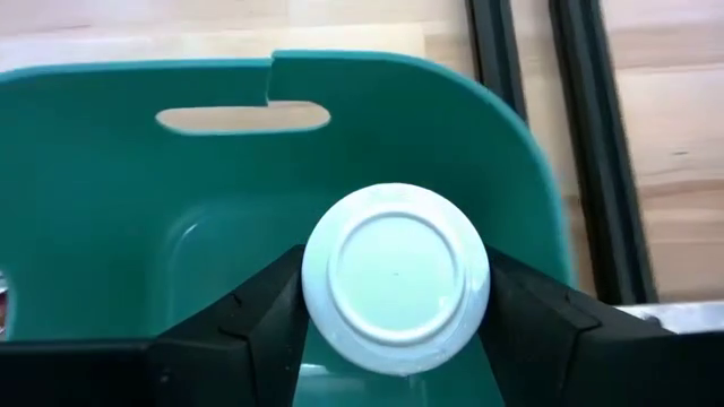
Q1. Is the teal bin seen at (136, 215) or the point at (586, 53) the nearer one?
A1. the teal bin seen at (136, 215)

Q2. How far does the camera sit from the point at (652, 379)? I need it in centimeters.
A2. 4.9 centimeters

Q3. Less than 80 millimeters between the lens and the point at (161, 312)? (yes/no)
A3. no

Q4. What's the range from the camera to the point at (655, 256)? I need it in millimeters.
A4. 215 millimeters

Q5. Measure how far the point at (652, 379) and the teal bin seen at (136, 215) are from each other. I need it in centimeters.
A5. 19.9 centimeters

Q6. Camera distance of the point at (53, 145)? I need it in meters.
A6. 0.125 meters

